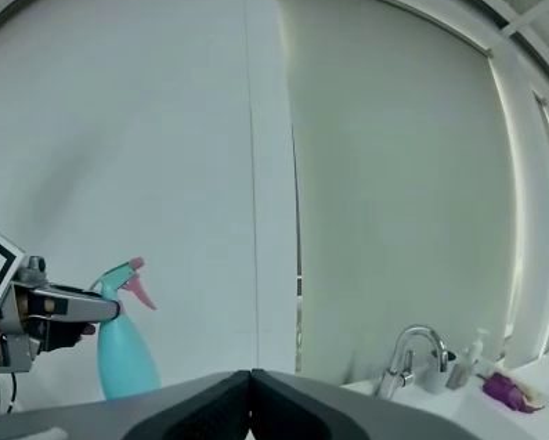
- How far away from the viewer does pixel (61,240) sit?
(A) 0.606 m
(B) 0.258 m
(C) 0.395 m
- C
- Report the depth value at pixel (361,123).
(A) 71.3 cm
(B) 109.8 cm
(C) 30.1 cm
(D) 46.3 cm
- A
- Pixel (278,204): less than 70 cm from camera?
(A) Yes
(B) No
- A
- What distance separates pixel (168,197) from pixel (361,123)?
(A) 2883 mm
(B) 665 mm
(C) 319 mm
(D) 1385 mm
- B
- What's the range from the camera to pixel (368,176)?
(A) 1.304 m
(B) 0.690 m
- B
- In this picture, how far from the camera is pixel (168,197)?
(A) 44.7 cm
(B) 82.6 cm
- A
